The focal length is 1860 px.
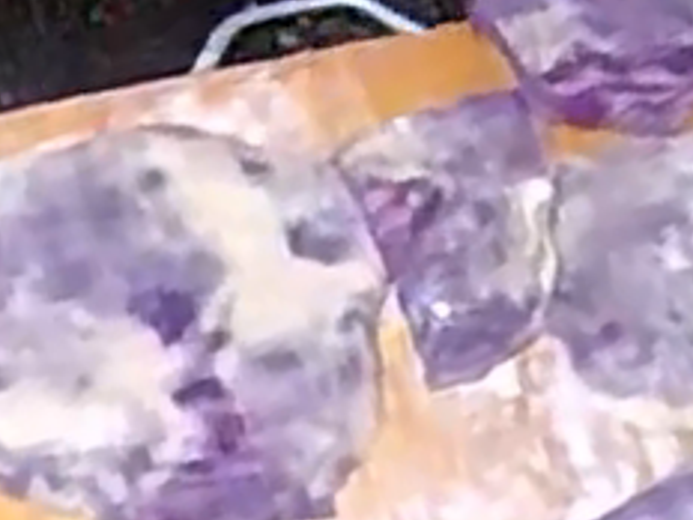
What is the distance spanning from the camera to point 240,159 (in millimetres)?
593

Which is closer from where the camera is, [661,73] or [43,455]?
[43,455]

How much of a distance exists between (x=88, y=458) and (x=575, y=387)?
149mm

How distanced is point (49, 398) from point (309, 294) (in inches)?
3.36

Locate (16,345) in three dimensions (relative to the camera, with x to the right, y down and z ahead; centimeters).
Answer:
(-10.1, 2.6, 56.6)

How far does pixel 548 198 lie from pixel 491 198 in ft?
0.063

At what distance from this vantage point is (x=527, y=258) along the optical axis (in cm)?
57.2

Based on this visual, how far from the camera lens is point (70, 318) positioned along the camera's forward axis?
1.867 ft

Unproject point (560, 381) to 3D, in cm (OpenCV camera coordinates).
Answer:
(6.5, 3.7, 57.4)

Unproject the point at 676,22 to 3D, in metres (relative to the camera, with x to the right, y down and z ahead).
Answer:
(0.109, -0.079, 0.619)

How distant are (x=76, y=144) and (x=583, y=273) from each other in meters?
0.166

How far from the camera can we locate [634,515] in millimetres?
548

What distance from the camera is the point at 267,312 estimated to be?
57.2 cm

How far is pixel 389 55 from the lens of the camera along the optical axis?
2.003 feet

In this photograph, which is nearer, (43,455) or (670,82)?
(43,455)

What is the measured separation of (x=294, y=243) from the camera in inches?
22.85

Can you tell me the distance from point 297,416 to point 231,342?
3.1 centimetres

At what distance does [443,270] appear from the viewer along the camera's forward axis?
57.2 cm

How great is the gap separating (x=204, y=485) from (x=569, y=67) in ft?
0.599

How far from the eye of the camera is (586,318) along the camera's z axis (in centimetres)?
57.9
